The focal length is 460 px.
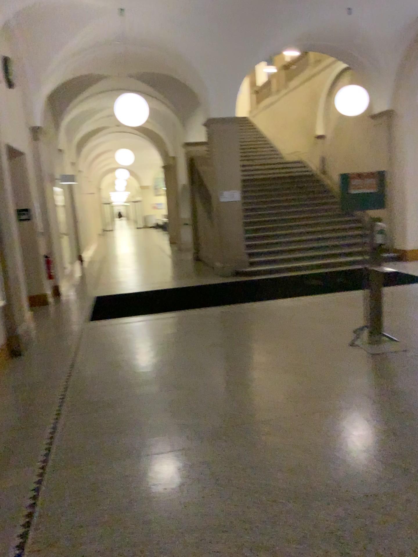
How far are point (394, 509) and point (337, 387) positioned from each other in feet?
4.96

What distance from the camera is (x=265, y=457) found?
2.91 meters

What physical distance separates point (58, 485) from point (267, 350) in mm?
2716

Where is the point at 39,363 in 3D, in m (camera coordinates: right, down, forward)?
(-1.83, 0.99, 5.00)

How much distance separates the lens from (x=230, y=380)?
165 inches

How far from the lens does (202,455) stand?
9.82ft

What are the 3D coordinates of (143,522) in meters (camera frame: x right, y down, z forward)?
(-0.33, 1.30, 2.39)

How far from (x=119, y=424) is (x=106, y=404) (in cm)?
40

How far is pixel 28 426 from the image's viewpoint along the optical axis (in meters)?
3.54

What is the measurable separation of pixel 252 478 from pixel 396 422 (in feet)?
3.95

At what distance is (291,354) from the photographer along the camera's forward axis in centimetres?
475

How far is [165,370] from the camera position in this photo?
15.1ft

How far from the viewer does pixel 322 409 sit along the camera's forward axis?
3490mm

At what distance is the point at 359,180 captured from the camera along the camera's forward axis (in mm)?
4984

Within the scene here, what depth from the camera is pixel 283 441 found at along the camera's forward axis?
3.07 m

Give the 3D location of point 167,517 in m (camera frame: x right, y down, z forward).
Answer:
(-0.21, 1.28, 2.41)
